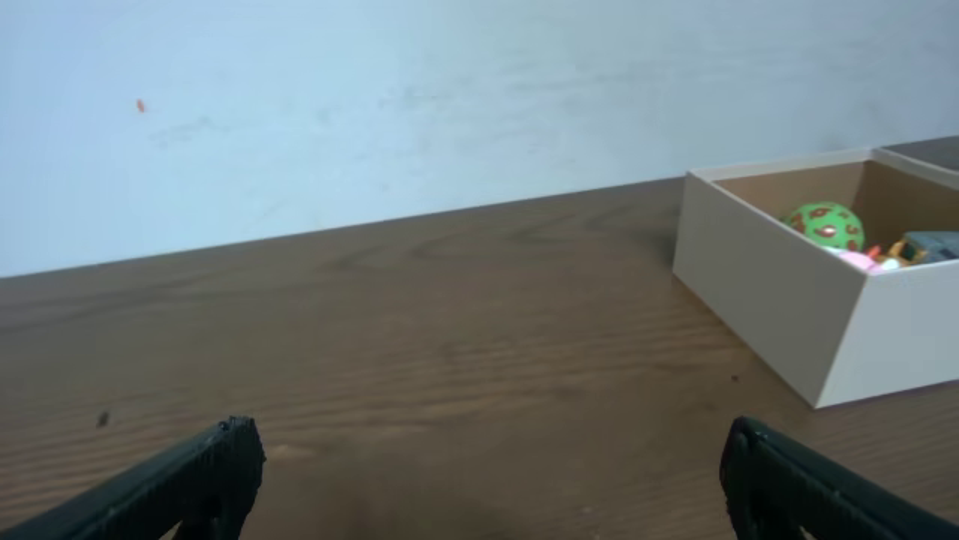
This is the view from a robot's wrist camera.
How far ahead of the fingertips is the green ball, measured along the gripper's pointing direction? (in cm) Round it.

Roughly 31 centimeters ahead of the tips.

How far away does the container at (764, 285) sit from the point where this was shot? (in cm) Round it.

Around 34 centimeters.

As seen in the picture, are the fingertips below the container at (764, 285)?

Yes.

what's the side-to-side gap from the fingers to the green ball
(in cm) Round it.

29 centimeters right, roughly.

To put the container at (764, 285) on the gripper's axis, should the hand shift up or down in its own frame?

Move the gripper down.

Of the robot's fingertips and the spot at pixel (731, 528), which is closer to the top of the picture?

The robot's fingertips are nearer the top of the picture than the spot at pixel (731, 528).

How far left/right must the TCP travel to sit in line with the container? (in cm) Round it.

I'd say 20 centimeters right.

